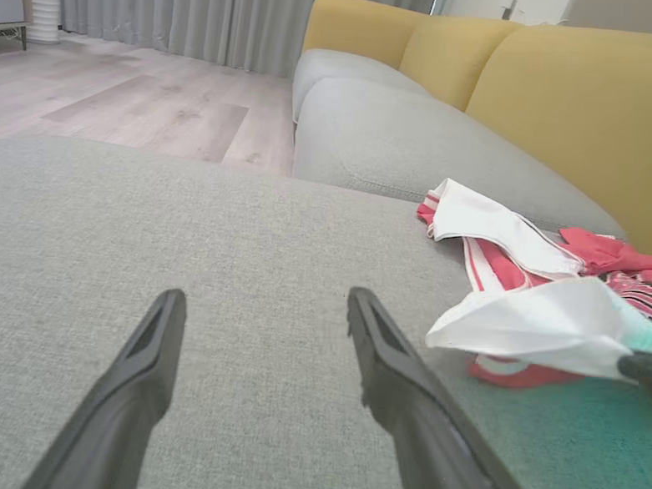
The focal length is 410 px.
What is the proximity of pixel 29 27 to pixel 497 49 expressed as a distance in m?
2.840

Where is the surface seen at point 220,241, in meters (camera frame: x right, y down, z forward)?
(-0.079, -0.002, 0.301)

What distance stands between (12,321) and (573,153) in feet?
3.748

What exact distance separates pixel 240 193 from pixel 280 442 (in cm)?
25.8

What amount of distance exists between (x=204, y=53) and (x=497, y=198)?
135.08 inches

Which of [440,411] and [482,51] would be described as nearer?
[440,411]

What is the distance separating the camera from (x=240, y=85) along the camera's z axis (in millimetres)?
2857

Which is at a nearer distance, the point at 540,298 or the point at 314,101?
the point at 540,298

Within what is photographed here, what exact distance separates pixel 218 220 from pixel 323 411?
0.184m

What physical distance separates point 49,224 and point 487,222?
1.193ft

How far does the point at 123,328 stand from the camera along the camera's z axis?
0.684 ft

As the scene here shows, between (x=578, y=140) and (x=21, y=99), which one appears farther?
(x=21, y=99)

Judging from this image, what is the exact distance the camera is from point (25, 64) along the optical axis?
81.01 inches

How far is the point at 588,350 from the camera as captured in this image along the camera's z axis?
198 millimetres

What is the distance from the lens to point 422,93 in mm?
1681

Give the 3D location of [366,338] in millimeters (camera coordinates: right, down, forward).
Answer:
(9, 21, 92)

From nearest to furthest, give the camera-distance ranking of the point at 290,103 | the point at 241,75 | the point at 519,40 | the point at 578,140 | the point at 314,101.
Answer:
the point at 578,140 < the point at 314,101 < the point at 519,40 < the point at 290,103 < the point at 241,75

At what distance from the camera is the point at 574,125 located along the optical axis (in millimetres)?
1056

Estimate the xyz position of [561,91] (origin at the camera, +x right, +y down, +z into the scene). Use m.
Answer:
(0.599, -0.392, 1.147)

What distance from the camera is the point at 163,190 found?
0.356 m

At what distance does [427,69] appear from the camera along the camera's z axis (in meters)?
2.178

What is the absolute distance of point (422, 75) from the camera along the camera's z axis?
7.301 ft

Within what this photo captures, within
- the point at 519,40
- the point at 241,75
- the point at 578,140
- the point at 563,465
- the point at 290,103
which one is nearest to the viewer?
the point at 563,465
